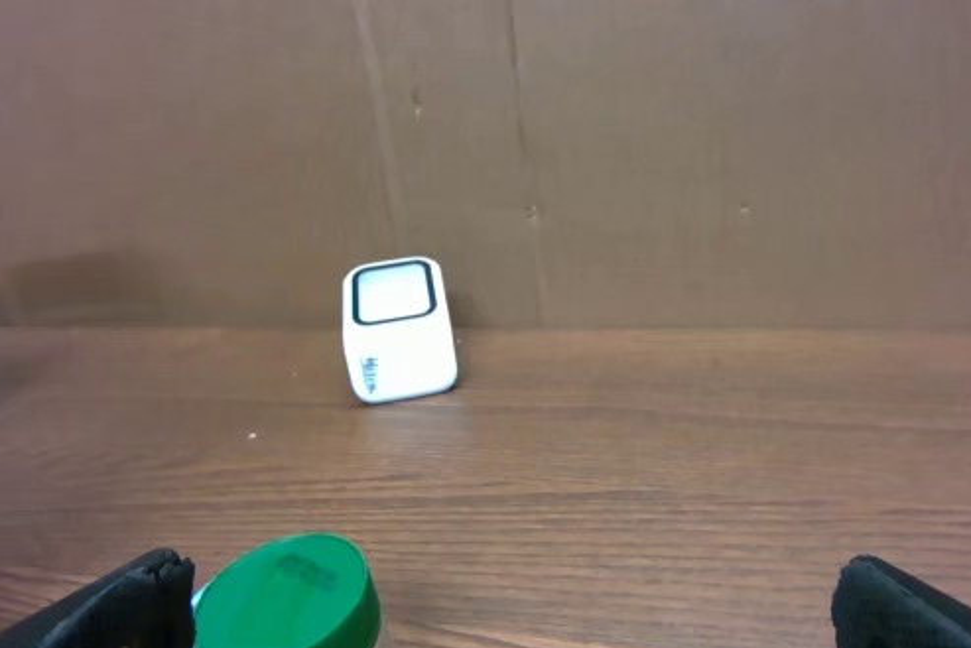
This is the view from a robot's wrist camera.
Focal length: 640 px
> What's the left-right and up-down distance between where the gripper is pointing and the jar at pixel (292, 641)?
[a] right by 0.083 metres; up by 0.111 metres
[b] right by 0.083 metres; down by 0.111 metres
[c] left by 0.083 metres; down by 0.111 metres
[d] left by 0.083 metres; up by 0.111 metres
c
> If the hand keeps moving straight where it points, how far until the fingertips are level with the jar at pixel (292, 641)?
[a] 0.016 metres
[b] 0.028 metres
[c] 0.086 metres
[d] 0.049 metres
c
